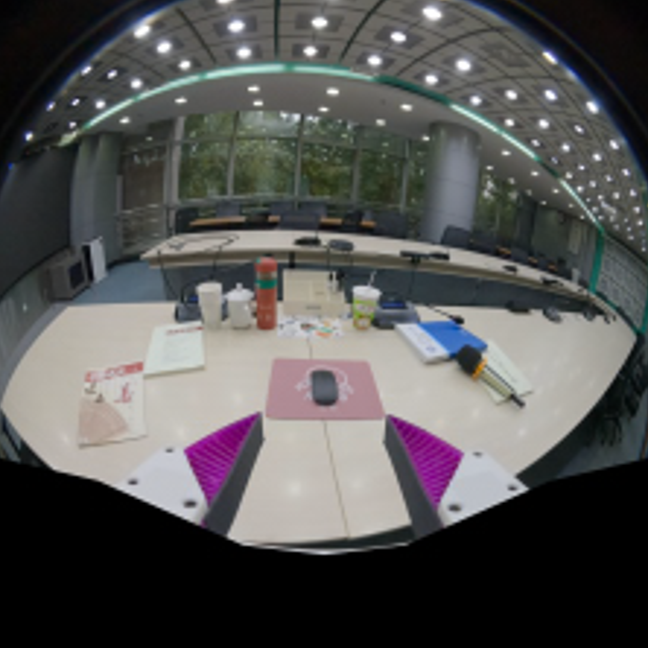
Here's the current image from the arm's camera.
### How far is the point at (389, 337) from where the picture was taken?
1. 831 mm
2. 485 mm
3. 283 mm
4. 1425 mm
1.

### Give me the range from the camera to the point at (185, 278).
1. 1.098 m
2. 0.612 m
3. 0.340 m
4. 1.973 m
4.

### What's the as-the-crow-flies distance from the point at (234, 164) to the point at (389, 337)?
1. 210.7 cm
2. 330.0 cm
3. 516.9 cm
3.

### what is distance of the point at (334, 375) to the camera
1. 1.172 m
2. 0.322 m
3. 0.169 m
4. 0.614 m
4.

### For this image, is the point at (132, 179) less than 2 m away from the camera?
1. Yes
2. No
2.

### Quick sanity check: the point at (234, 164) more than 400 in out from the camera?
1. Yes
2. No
2.

